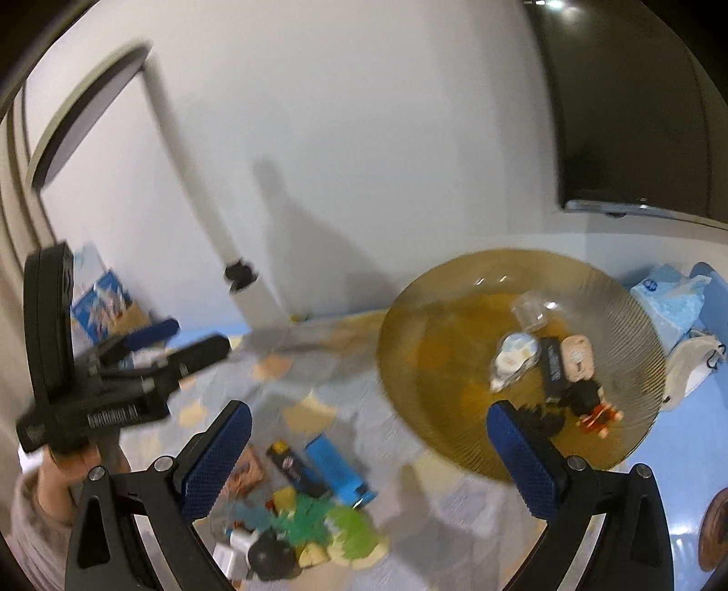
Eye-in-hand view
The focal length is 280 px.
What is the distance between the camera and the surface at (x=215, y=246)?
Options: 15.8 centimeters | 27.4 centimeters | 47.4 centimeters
27.4 centimeters
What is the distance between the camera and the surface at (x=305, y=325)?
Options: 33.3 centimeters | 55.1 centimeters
33.3 centimeters
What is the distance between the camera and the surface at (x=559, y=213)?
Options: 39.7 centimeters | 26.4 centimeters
26.4 centimeters
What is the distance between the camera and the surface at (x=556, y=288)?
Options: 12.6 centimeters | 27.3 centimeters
27.3 centimeters
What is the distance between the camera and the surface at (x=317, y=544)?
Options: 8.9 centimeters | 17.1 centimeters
17.1 centimeters
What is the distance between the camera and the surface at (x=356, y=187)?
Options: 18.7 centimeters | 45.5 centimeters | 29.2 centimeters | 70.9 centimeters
29.2 centimeters
